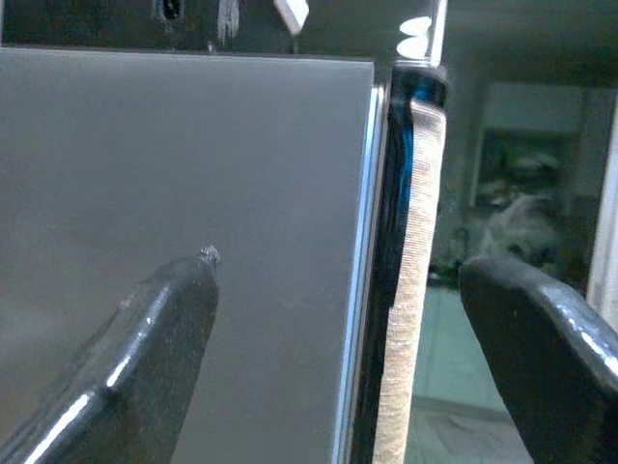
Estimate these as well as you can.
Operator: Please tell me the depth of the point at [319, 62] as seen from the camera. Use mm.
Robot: Roughly 227 millimetres from the viewpoint.
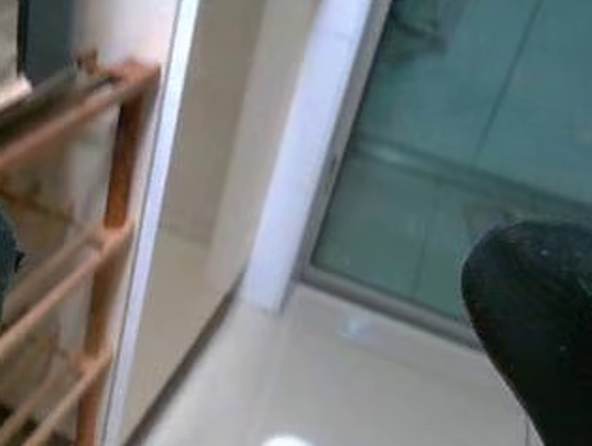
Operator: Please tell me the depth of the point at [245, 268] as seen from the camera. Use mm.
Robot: Roughly 1266 millimetres from the viewpoint.
